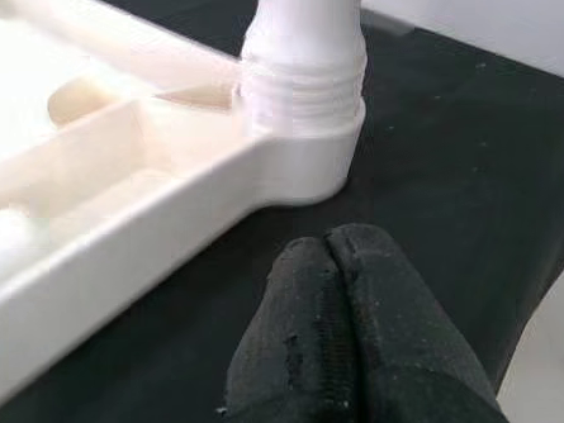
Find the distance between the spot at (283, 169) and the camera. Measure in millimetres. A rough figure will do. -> The depth is 231 millimetres.
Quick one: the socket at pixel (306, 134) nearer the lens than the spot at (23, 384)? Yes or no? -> no
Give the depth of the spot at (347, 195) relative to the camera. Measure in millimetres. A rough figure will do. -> 261 millimetres from the camera.
